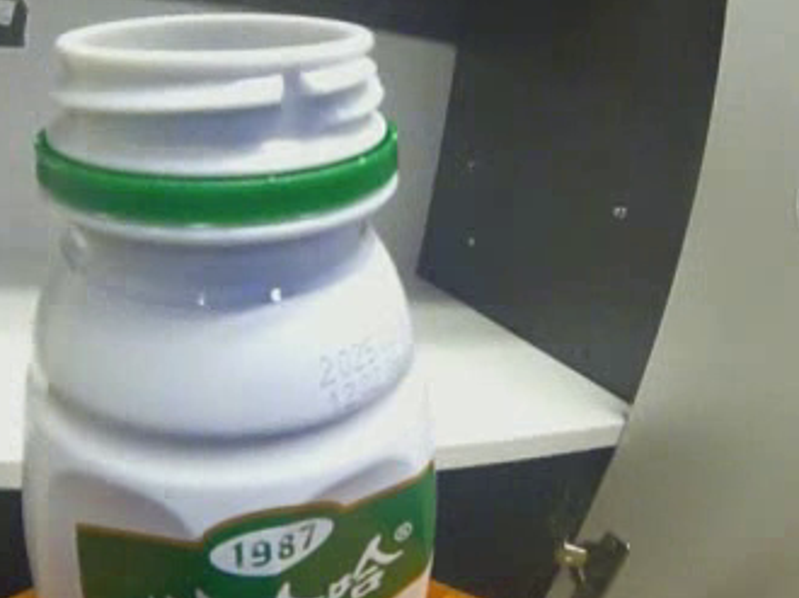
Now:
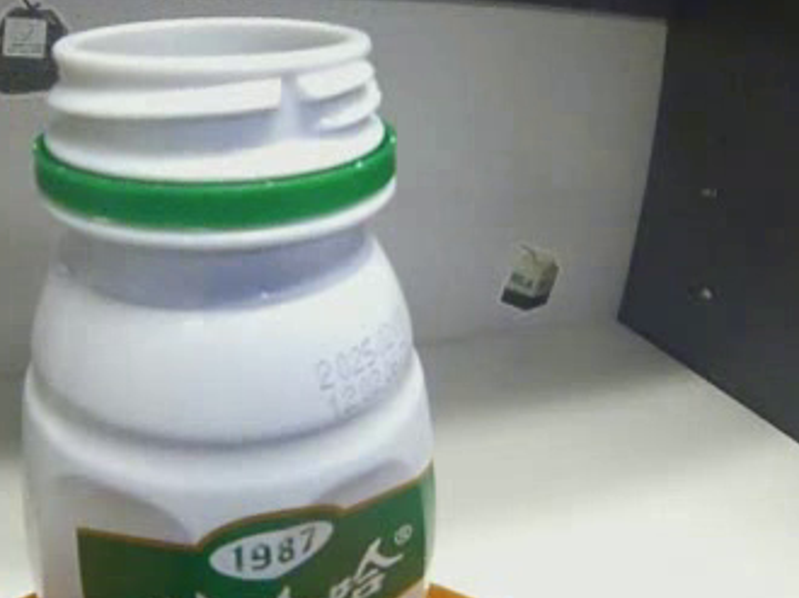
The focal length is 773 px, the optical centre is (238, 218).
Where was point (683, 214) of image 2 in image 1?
[458, 182]
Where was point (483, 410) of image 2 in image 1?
hidden
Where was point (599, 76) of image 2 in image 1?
[397, 77]
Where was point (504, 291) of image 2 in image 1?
hidden
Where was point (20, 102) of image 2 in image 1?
out of view
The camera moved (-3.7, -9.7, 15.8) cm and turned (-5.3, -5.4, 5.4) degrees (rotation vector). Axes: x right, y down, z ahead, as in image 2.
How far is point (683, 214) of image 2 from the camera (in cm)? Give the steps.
Same point in image 1: (458, 182)
Lens distortion: too large to triangulate
Depth ≈ 37.9 cm
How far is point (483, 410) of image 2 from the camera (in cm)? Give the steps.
Same point in image 1: hidden, so can't triangulate
Depth ≈ 34.7 cm
